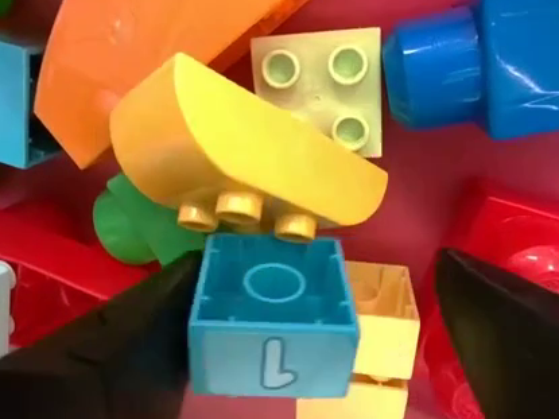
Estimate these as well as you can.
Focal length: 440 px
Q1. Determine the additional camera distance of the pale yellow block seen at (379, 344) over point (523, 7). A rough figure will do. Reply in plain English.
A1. Something like 33 mm.

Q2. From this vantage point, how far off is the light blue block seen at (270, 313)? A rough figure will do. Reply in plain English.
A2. Somewhere near 91 mm.

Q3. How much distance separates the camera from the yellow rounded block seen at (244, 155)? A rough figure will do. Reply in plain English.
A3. It's roughly 87 mm from the lens.

